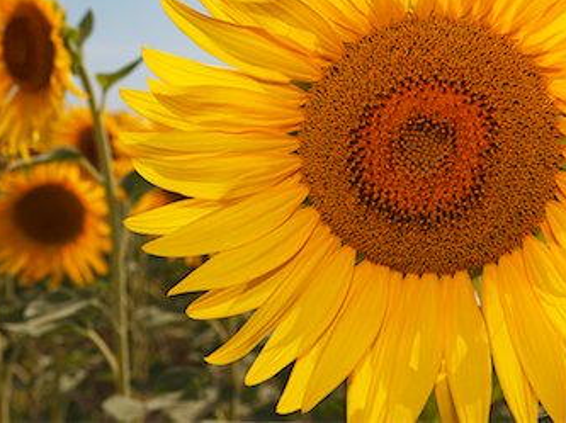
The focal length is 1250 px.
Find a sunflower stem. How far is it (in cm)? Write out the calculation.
Location: (116, 236)
Opposite edges: (79, 60), (130, 393)
Apparent span = √((130 − 79)² + (393 − 60)²) = 337 px
Real span ≈ 30.9 cm
Depth = focal length × real span / apparent span = 1250 × 30.9 / 337 = 114.6 cm
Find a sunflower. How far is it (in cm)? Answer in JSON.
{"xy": [11, 46], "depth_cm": 127.7}
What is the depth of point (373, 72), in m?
0.76
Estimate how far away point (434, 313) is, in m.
0.78
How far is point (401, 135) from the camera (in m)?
0.76
